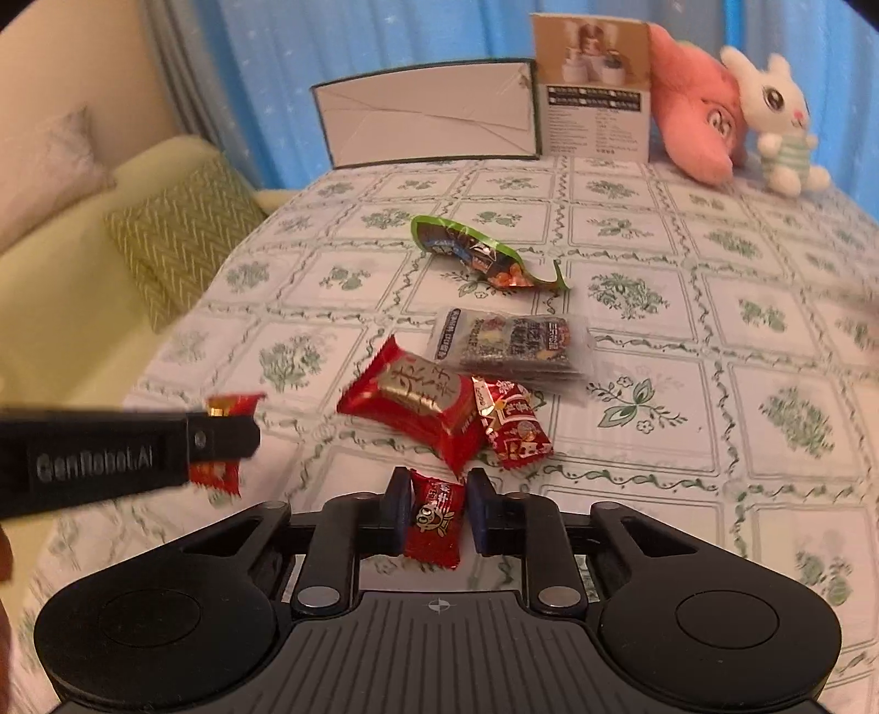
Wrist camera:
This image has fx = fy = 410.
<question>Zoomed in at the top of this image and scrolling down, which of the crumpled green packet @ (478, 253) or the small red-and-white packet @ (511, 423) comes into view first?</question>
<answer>the crumpled green packet</answer>
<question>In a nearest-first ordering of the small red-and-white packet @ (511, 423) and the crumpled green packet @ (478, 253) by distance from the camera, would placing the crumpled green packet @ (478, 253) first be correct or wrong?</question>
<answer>wrong</answer>
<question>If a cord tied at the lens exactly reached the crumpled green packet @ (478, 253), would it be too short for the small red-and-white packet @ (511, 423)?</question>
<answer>no</answer>
